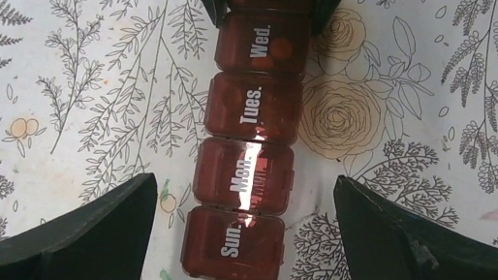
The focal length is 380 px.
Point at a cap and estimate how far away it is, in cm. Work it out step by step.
Pixel: (233, 248)
Endpoints: (184, 241), (282, 255)
Size in pixels = √((282 − 184)² + (255 − 241)²) = 99 px
Physical size ≈ 3.9 cm
Distance from the camera = focal length × physical size / size in pixels = 380 × 3.9 / 99 = 15.0 cm
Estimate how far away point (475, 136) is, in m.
0.163
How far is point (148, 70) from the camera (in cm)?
19.4
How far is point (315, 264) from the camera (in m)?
0.164
